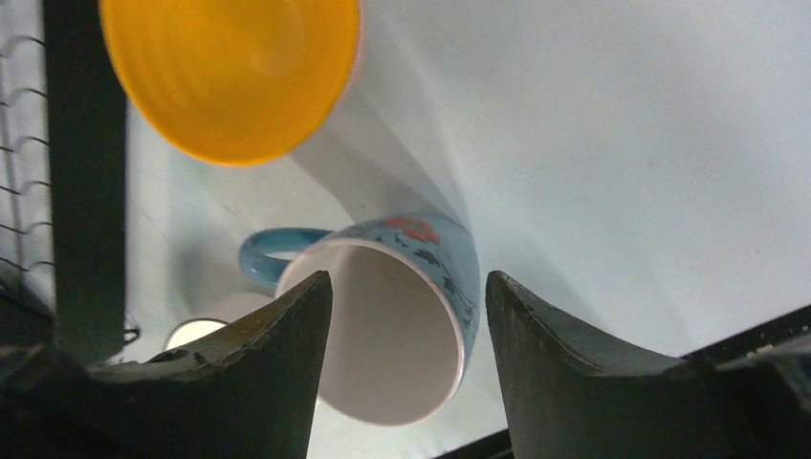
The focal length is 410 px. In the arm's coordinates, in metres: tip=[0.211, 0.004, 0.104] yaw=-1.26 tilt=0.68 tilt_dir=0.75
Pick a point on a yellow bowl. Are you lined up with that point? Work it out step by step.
Yellow bowl: at (231, 67)
Going straight down, the gripper lands at: (446, 236)
Error right in the image ≈ -0.112 m
Error up in the image ≈ 0.082 m
Image right, in the arm's axes = (cos(yaw), sin(yaw)) = (cos(-1.26), sin(-1.26)) = (0.306, -0.952)
Image up, in the arm's axes = (-sin(yaw), cos(yaw)) = (0.952, 0.306)
Move = error right × image right + error up × image up = -0.112 × (0.306, -0.952) + 0.082 × (0.952, 0.306) = (0.044, 0.132) m
Target = tip + move = (0.211, 0.004) + (0.044, 0.132) = (0.255, 0.136) m
Distance to move = √(0.044² + 0.132²) = 0.139 m
Lined up (within 0.02 m)? 0.139 ≥ 0.02, so no
